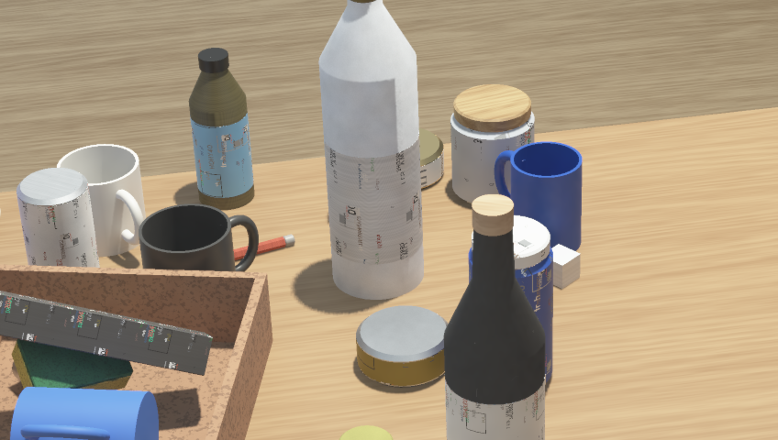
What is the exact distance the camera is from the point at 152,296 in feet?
5.75

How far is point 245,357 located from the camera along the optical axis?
1.64 meters

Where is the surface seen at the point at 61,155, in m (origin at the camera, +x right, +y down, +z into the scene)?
(-0.607, -0.120, 3.575)

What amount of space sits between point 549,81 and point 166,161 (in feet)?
2.51

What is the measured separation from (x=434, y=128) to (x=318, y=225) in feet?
5.52

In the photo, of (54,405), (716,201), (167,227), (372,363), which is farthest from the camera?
(716,201)

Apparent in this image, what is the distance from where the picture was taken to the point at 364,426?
153.3cm

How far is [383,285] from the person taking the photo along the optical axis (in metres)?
1.82

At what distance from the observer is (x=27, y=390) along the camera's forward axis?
1.58 meters

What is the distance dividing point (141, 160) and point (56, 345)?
1.95 metres

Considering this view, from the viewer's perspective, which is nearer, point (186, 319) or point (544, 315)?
point (544, 315)

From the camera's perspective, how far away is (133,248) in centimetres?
191.7

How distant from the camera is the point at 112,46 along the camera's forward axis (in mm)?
3951

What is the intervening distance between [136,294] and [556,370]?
1.265 ft

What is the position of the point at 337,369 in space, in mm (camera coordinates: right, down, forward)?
(-46, 134, 1732)

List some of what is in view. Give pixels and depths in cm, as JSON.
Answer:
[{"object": "mug", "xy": [546, 188], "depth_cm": 182.7}]

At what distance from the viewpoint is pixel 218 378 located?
1.72 m

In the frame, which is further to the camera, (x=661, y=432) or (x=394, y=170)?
(x=394, y=170)
